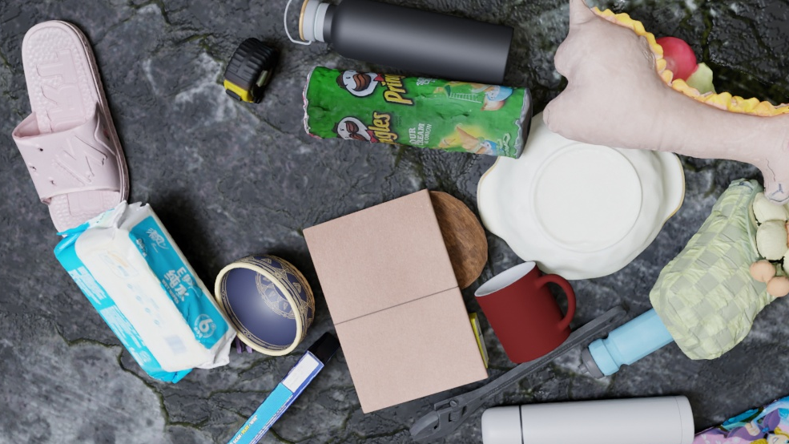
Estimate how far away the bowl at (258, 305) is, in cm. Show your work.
Edges: (215, 297), (314, 297)
Physical size across the view: about 10.7 cm
Apparent size = 314 - 215 = 99 px
Focal length: about 740 px
Distance = focal length * physical size / apparent size = 740 * 10.7 / 99 = 80.0 cm
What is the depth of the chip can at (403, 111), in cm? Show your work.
Edges: (302, 99), (530, 123)
Physical size across the view: about 23.0 cm
Apparent size = sqrt((530 - 302)^2 + (123 - 99)^2) = 229 px
Distance = focal length * physical size / apparent size = 740 * 23.0 / 229 = 74.3 cm
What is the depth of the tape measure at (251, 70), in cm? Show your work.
Edges: (263, 41), (236, 98)
Physical size across the view: about 6.5 cm
Apparent size = sqrt((263 - 236)^2 + (98 - 41)^2) = 63 px
Distance = focal length * physical size / apparent size = 740 * 6.5 / 63 = 76.3 cm
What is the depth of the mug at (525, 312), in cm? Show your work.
Edges: (509, 268), (554, 349)
Physical size across the view: about 9.7 cm
Apparent size = sqrt((554 - 509)^2 + (349 - 268)^2) = 93 px
Distance = focal length * physical size / apparent size = 740 * 9.7 / 93 = 77.2 cm
